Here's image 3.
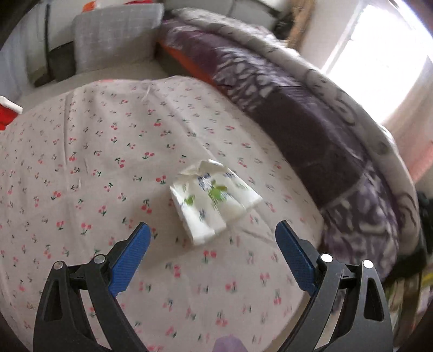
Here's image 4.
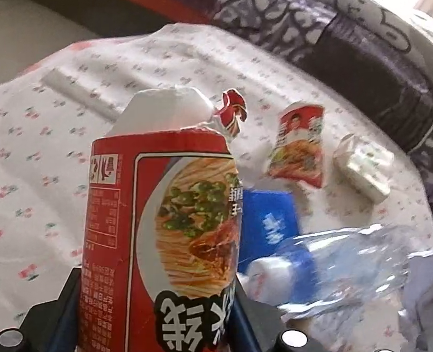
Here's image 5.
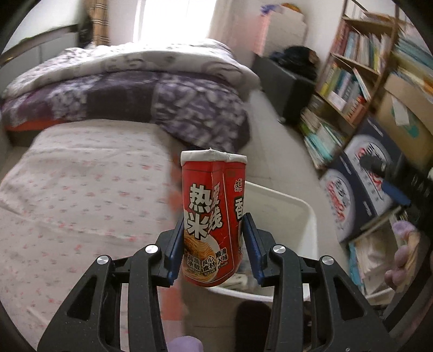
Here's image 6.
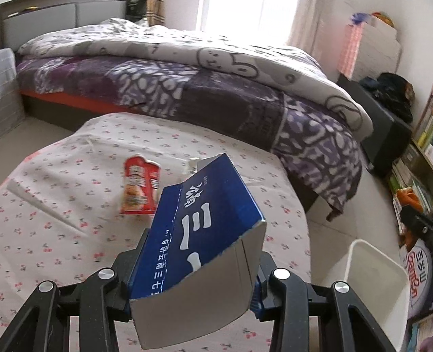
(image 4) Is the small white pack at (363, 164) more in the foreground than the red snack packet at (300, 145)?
no
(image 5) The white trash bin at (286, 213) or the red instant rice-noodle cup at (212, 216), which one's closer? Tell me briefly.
The red instant rice-noodle cup, it seems.
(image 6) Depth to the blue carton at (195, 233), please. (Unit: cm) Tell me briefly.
8.3 cm.
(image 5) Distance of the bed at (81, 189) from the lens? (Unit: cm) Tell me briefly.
Somewhere near 25.7 cm.
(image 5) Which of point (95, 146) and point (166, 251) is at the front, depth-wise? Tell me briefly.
Point (166, 251).
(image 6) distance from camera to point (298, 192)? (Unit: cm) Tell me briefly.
Around 65.7 cm.
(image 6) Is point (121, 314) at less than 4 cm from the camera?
no
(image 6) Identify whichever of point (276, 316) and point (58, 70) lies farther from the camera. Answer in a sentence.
Point (58, 70) lies farther out.
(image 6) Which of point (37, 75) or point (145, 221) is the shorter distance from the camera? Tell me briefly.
Should be point (145, 221).
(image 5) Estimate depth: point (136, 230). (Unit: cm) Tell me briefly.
Around 23.9 cm.
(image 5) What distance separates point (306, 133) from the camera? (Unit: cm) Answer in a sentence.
It's 99.1 cm away.
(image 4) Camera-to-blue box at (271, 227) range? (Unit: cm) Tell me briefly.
Depth: 26.8 cm.
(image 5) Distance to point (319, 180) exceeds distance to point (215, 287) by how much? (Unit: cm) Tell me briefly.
Around 59.8 cm deeper.
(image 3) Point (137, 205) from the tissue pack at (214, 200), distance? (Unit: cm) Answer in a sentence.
That's roughly 9.2 cm.
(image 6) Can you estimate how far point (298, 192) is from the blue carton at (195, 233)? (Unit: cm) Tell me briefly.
Looks like 64.0 cm.
